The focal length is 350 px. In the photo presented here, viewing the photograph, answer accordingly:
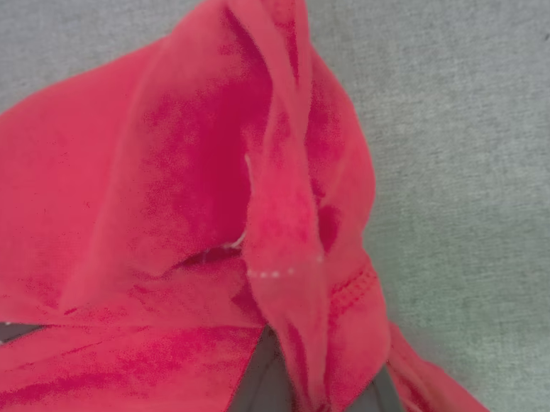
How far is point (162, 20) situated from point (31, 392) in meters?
0.17

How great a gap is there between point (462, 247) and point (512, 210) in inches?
0.92

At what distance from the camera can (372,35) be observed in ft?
0.46

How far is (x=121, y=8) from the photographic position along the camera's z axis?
0.17m

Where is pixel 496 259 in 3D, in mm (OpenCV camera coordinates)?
(85, 20, 125)

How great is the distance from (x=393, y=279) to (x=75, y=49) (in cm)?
17.6

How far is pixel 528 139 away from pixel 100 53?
7.34 inches

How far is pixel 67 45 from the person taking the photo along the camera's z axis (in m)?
0.17

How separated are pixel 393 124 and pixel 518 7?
68 mm

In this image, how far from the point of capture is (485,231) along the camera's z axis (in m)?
0.13

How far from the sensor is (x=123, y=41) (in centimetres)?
16.4

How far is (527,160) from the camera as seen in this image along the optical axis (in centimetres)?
12.5

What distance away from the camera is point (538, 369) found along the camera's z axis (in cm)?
12.0

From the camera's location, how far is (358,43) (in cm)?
14.2

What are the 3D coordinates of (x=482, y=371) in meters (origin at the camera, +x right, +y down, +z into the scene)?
(0.080, 0.064, 0.125)

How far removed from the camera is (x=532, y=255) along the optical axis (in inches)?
4.82

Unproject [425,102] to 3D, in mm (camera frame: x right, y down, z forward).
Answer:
(60, -41, 135)

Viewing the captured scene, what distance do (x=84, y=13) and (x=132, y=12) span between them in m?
0.03
